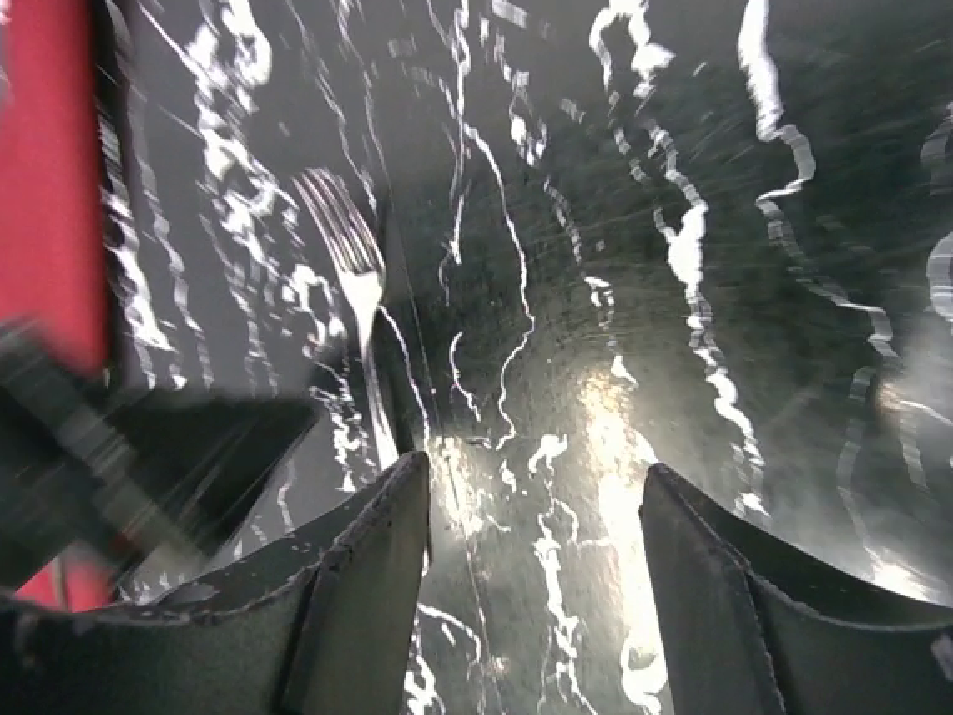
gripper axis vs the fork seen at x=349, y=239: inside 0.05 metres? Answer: no
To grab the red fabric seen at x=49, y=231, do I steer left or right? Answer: Left, I think.
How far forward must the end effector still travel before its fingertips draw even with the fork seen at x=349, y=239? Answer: About 17.3 centimetres.
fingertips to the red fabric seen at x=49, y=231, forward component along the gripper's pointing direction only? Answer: About 25.8 centimetres.
